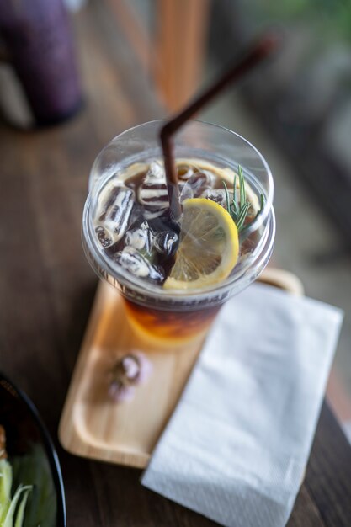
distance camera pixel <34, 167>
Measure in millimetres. approximately 517 millimeters
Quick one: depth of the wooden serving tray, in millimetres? approximately 393 millimeters
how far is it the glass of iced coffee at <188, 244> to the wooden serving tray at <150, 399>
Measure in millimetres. approximately 106 millimeters
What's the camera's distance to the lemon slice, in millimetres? approximately 343 millimeters
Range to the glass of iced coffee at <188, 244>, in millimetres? approximately 346 millimeters
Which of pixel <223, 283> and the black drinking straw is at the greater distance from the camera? pixel <223, 283>
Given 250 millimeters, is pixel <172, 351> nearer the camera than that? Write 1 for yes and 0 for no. 0
